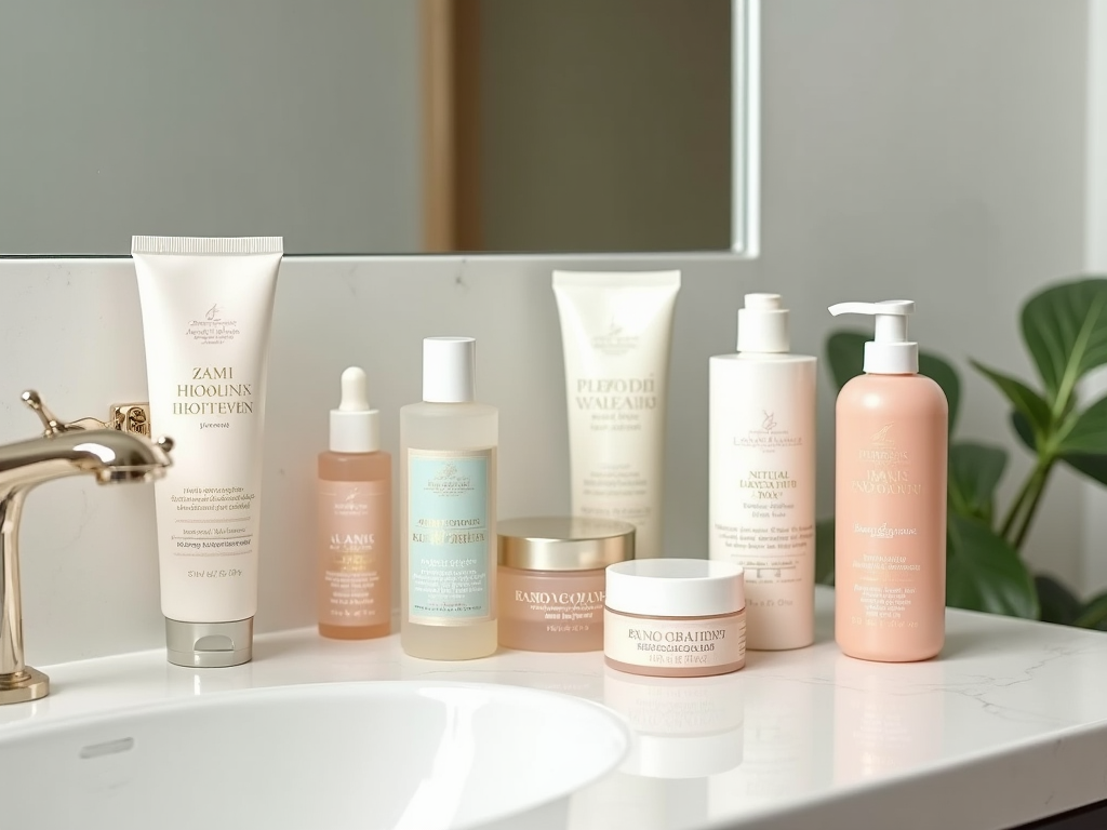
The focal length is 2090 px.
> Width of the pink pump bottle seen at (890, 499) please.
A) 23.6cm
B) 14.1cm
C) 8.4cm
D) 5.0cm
D
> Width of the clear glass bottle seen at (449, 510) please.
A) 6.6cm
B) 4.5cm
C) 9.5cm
B
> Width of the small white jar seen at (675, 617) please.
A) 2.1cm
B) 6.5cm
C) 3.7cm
B
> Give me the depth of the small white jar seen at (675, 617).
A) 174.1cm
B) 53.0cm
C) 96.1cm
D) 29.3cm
C
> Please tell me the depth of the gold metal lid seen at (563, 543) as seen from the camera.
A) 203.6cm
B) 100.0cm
B
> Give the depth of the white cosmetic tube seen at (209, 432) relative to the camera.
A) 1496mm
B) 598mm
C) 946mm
C
